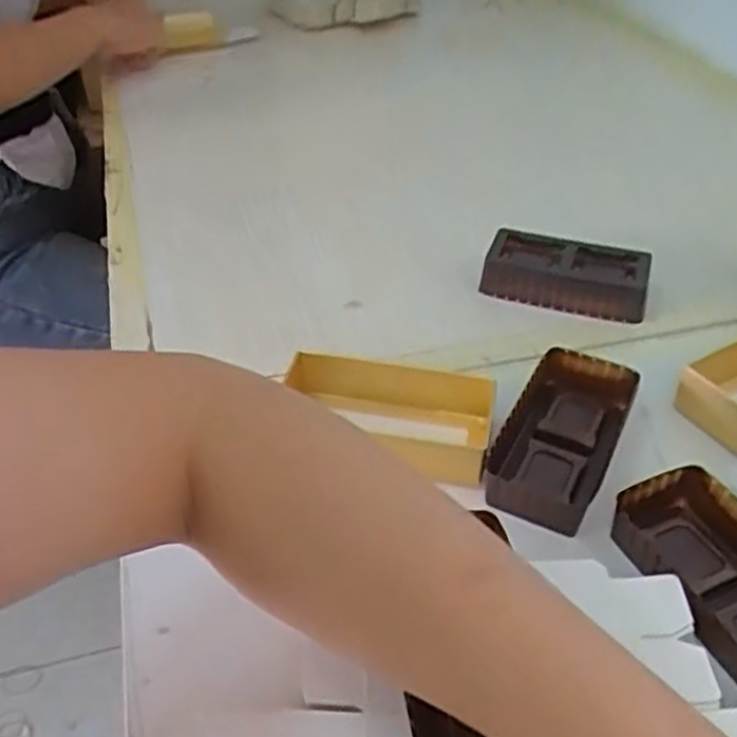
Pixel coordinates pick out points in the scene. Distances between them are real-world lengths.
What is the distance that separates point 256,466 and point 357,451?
33 mm

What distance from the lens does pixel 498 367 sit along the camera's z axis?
48.0 cm

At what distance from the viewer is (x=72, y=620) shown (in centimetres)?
103.1

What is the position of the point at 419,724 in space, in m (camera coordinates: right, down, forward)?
(0.017, 0.121, 0.262)

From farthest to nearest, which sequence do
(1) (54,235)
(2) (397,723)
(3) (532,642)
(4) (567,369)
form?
1. (1) (54,235)
2. (4) (567,369)
3. (2) (397,723)
4. (3) (532,642)

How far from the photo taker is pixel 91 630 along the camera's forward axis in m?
1.06

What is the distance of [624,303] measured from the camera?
0.51 meters

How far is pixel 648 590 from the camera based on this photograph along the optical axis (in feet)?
1.09

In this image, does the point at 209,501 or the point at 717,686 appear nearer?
the point at 209,501

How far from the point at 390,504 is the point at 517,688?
66mm

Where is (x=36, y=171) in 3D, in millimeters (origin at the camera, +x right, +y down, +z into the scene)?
(-396, -235, 919)

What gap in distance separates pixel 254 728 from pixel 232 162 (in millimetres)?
867

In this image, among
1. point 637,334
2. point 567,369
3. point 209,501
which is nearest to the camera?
point 209,501

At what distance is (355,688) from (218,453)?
118 mm

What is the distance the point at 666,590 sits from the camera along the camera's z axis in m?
0.33

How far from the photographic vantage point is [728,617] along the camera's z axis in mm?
341

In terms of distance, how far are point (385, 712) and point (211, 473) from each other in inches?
4.79

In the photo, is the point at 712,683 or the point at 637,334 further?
the point at 637,334

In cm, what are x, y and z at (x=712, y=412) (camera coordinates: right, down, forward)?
(19.8, 2.5, 44.4)

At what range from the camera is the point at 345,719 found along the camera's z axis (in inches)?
11.55

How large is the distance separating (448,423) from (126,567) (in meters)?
0.19

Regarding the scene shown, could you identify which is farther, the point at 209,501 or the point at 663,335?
the point at 663,335

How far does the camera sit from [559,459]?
16.14 inches
